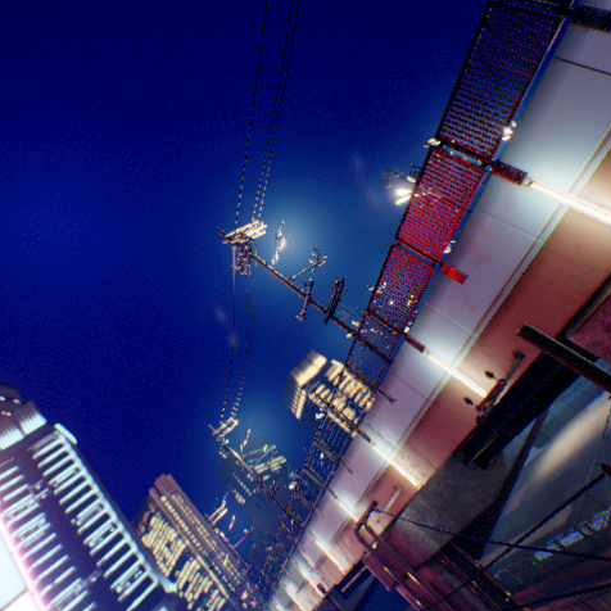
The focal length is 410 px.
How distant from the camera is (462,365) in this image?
1048 cm

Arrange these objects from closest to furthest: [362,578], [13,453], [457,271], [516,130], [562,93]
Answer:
[562,93]
[516,130]
[457,271]
[362,578]
[13,453]

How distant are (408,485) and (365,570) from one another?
17254mm

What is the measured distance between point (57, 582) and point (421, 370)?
73.8 metres

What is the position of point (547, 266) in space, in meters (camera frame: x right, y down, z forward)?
(4.57, -0.81, 7.99)

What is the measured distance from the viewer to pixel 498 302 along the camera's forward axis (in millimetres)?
9004

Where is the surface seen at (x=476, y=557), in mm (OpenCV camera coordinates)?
(6038, 8810, 15967)

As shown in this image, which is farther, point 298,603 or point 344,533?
point 298,603

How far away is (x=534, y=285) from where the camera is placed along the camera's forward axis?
8.34 metres

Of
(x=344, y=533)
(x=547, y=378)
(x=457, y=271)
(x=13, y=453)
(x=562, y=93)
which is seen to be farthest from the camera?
(x=13, y=453)

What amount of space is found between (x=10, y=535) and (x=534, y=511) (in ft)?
234

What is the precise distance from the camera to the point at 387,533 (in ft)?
49.6

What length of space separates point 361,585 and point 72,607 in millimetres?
50201

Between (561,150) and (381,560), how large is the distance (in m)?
14.9

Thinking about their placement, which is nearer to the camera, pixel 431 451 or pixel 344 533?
pixel 431 451

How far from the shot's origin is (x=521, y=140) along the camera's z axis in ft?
23.4

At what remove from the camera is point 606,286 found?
728cm

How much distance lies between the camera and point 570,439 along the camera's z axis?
130 feet

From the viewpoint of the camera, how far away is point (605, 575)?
21.9 metres

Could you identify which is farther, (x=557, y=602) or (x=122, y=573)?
(x=122, y=573)

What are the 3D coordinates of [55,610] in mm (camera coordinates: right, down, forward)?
(-34630, 41497, 59795)

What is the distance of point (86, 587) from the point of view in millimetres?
62098

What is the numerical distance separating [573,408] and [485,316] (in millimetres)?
41869
